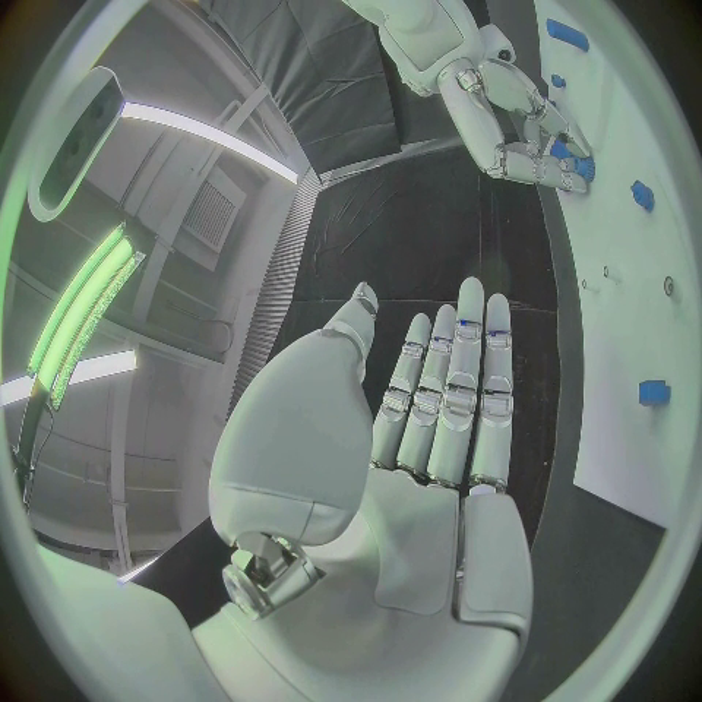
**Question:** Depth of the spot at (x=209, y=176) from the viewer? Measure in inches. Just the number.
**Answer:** 52.9

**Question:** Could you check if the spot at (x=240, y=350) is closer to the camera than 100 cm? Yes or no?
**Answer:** no

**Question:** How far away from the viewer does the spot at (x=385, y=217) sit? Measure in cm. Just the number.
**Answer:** 93.2

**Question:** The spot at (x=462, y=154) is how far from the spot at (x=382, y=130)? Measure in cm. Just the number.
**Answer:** 48.0

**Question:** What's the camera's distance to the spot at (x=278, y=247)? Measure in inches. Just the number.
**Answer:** 62.1

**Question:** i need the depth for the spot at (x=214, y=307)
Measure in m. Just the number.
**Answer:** 1.637

